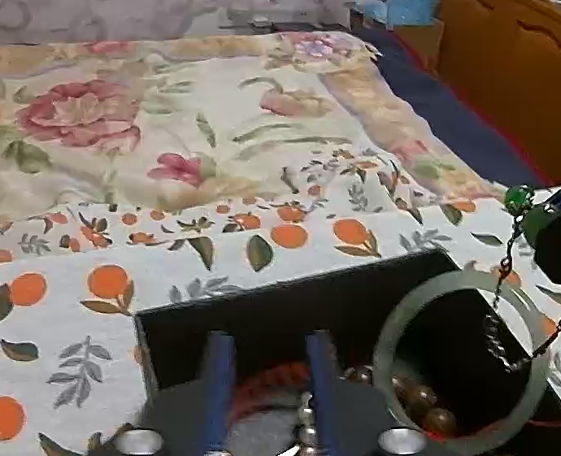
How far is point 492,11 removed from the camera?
153.3 centimetres

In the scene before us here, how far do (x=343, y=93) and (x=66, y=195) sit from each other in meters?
0.663

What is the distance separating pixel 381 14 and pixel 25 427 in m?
1.855

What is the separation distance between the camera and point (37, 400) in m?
0.186

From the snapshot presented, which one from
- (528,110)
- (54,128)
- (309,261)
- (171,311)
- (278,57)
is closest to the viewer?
(171,311)

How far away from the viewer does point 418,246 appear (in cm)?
29.3

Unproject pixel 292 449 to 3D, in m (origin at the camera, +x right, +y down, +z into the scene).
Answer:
(0.005, 0.083, 0.174)

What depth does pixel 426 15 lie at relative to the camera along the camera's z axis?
1.741m

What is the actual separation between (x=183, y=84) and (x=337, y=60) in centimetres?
42.1

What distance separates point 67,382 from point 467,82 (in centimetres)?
181.8

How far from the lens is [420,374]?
217 millimetres

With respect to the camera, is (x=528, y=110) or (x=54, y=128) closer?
(x=54, y=128)

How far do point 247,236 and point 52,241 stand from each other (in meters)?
0.356

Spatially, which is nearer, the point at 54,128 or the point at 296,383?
the point at 296,383

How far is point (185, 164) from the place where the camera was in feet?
2.686

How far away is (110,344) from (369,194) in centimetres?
47.9

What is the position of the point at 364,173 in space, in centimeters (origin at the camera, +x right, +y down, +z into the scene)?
(11.2, -7.3, 66.0)

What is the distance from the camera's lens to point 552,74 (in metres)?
1.354

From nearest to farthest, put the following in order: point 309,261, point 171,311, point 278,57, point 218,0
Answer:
point 171,311
point 309,261
point 278,57
point 218,0

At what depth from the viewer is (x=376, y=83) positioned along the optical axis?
1.163 metres

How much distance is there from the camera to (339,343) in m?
0.206

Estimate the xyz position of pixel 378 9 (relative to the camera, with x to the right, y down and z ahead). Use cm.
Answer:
(37.9, -83.8, 176.8)

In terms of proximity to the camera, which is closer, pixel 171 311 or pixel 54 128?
pixel 171 311
